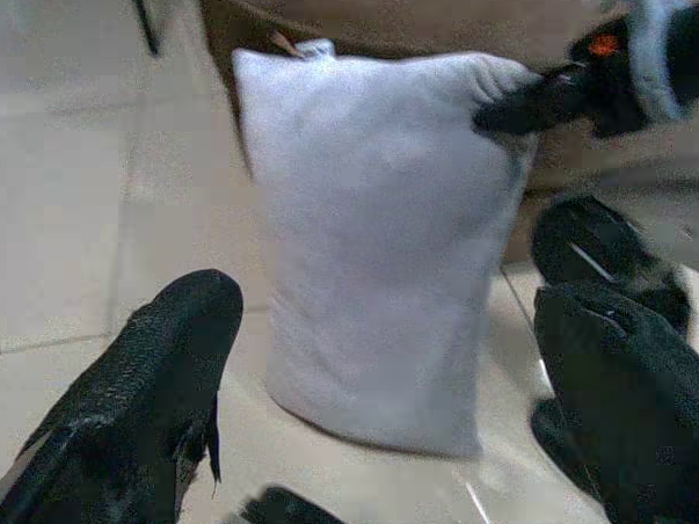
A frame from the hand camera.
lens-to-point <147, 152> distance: 84.5 cm.
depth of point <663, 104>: 24.7 cm.
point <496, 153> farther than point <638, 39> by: 10.4 cm.
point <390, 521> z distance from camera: 51.0 cm.
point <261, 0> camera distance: 43.0 cm.
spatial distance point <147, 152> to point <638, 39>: 79.5 cm.
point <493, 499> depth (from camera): 53.0 cm.
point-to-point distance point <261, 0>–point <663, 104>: 34.5 cm.
